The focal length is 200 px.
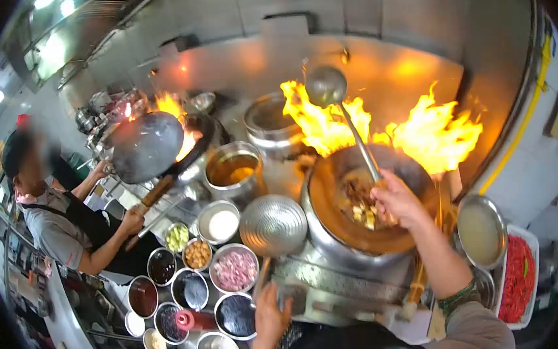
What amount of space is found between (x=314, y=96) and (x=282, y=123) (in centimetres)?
51.8

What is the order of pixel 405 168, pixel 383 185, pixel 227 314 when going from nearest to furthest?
pixel 383 185 < pixel 227 314 < pixel 405 168

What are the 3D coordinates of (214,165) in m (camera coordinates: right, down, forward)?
(-0.264, -0.038, 0.797)

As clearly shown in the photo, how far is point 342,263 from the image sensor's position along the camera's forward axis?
0.645 m

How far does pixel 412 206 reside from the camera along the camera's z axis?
1.029 feet

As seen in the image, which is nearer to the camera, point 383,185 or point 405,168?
point 383,185

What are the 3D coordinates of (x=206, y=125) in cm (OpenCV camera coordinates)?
(-40.3, -26.7, 104.5)

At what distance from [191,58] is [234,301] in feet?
6.376

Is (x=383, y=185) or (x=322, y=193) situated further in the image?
(x=322, y=193)

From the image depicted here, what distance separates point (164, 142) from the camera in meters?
0.978

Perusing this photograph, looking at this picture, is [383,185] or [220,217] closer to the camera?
[383,185]

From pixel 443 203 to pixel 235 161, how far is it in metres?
0.932

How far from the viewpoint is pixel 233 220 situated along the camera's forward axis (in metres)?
0.725

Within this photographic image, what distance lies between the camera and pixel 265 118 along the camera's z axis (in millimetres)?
1126

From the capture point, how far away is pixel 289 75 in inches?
80.46

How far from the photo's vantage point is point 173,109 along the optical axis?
164.1 centimetres

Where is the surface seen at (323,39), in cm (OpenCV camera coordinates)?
(49.6, -152.5, 185.5)

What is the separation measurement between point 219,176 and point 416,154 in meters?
0.817

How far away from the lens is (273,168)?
998mm

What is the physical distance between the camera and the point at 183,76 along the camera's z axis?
1.633 metres

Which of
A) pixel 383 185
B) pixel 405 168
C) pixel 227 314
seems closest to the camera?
pixel 383 185

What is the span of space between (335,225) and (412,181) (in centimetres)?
31.7

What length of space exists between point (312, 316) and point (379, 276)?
0.272 m
